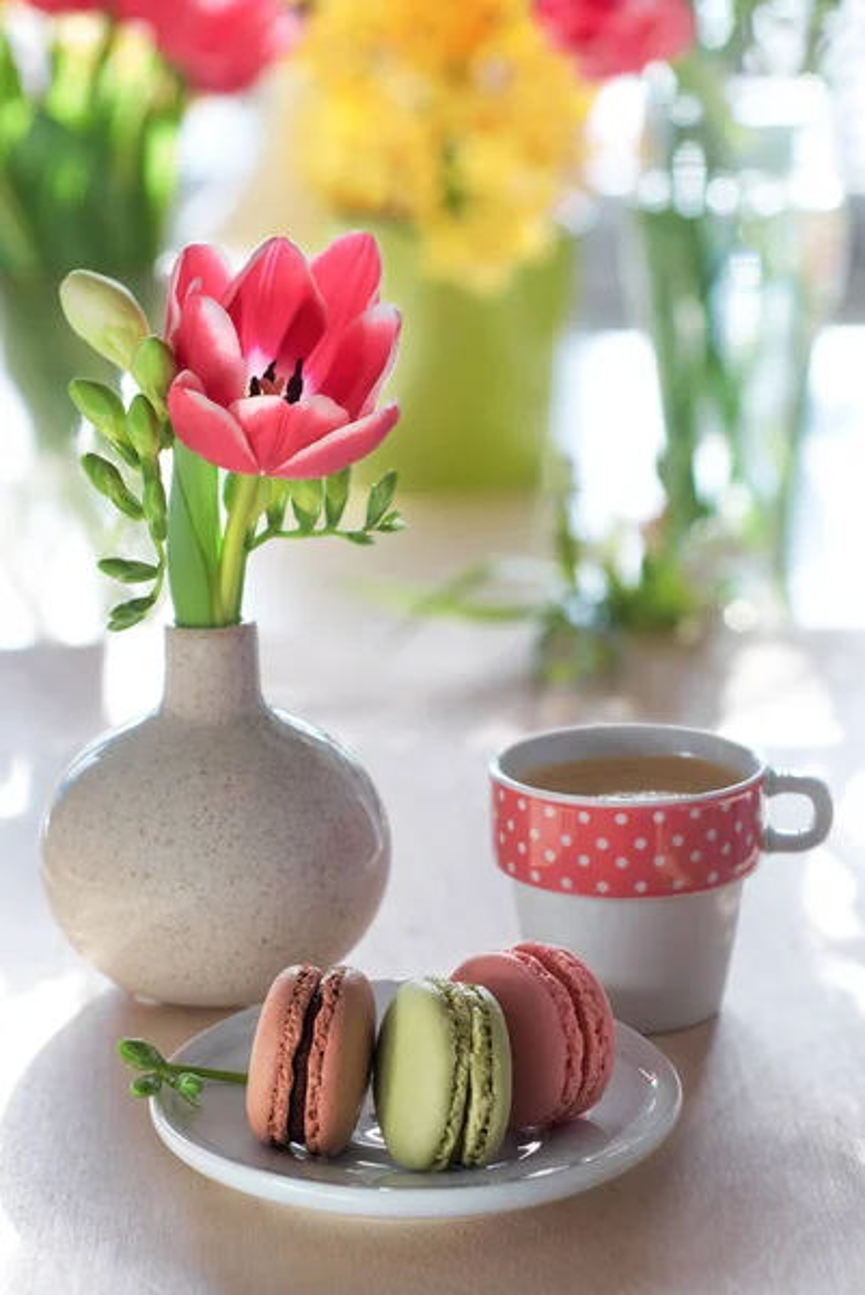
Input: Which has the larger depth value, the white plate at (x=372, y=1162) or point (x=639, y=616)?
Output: Point (x=639, y=616).
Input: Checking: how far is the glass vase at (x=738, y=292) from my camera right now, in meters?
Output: About 1.499 m.
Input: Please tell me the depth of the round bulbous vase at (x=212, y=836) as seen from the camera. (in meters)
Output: About 0.842 m.
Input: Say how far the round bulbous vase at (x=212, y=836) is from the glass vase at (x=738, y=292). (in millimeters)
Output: About 718 mm.
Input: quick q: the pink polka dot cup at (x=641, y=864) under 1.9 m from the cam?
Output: Yes.
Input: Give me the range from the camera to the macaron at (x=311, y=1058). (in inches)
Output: About 29.5 in.
